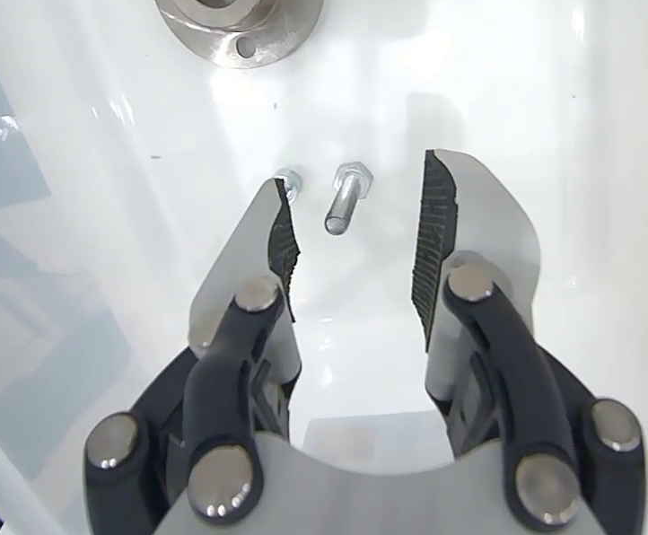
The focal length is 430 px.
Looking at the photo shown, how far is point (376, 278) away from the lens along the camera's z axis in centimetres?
19.0

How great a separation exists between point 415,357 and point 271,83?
138 millimetres

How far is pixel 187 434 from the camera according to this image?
7.3 cm

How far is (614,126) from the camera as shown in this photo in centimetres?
13.7

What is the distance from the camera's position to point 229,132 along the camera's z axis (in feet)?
0.541

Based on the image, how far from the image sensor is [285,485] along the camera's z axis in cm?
6.5

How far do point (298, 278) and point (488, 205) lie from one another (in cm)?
11.2

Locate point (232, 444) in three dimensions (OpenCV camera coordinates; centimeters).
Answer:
(-1.3, 2.5, 6.9)

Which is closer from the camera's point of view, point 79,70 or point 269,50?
point 269,50

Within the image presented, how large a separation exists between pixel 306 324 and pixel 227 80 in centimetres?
11.2

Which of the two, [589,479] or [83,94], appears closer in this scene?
[589,479]

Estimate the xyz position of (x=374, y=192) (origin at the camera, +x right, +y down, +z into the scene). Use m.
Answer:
(0.018, -0.029, 0.168)

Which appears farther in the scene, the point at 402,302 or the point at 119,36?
the point at 402,302

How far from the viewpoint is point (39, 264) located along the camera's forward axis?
21.3 centimetres

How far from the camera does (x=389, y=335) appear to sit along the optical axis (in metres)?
0.205

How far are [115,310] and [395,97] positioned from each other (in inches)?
6.39

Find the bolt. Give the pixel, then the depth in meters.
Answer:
(339, 206), 0.158 meters

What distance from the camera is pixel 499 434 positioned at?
0.219 feet
